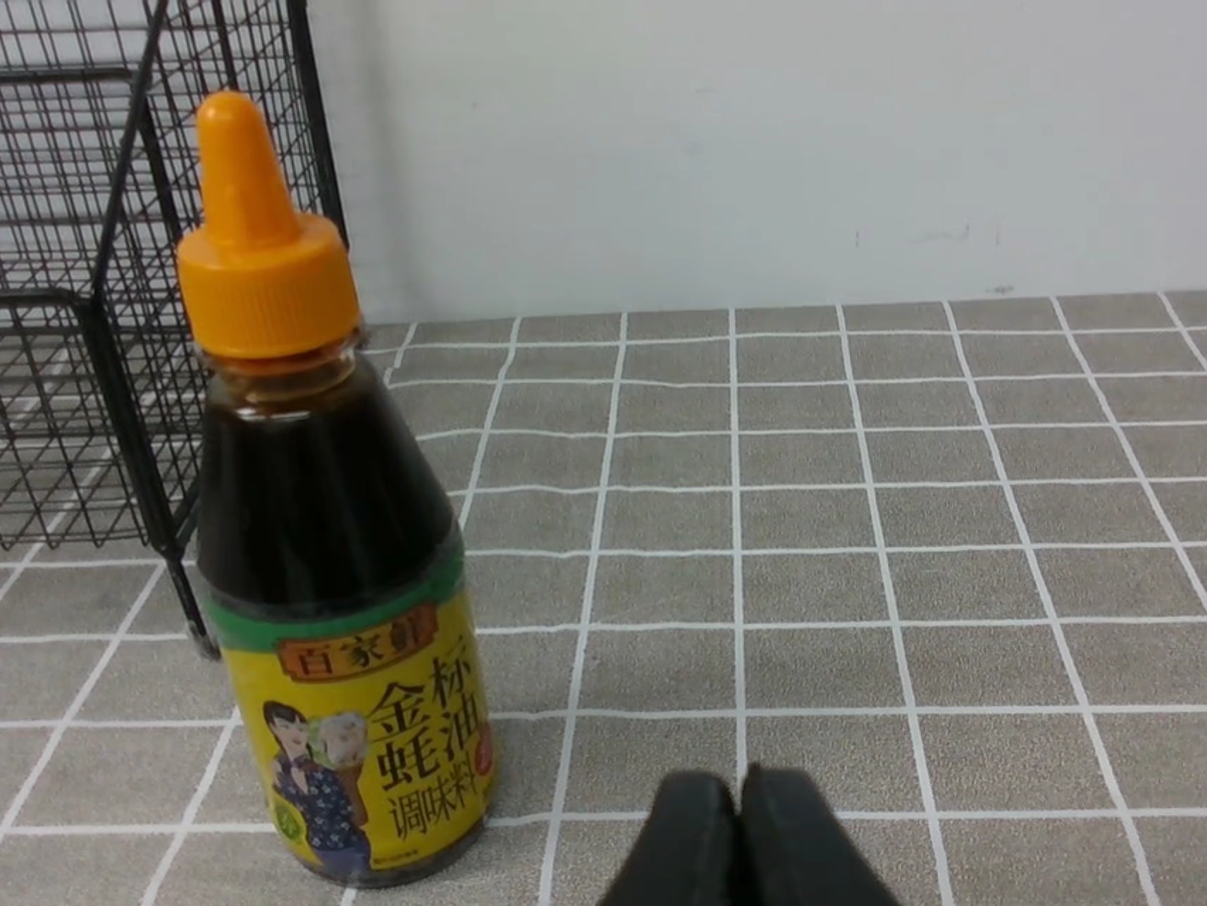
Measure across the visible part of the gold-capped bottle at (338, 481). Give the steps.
Physical size ≈ 4.7 cm
Edge pixels: (200, 510), (426, 463)
Size in the image = √((426 − 200)² + (510 − 463)²) = 231 px
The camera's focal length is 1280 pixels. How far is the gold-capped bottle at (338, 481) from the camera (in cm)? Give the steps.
Depth = focal length × physical size ÷ size in the image = 1280 × 4.7 ÷ 231 = 26.0 cm
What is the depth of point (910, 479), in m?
0.474
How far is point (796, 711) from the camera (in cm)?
37.0
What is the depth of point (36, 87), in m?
0.527
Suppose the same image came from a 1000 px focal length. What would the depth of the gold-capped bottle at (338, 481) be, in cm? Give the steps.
Depth = focal length × physical size ÷ size in the image = 1000 × 4.7 ÷ 231 = 20.3 cm
